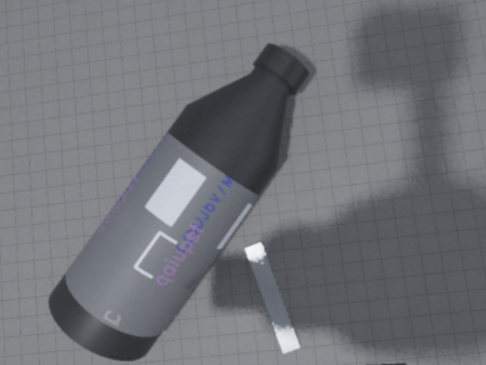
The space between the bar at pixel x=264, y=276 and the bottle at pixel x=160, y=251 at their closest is 18mm.
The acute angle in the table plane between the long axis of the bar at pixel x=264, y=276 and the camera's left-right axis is 69°.
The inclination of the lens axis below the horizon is 80°.
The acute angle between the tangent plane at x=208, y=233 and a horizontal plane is 50°.
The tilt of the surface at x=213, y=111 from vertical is 57°.
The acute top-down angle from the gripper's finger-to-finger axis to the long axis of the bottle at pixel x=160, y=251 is 52°.
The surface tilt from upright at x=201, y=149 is 87°.
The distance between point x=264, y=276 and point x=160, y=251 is 75mm.
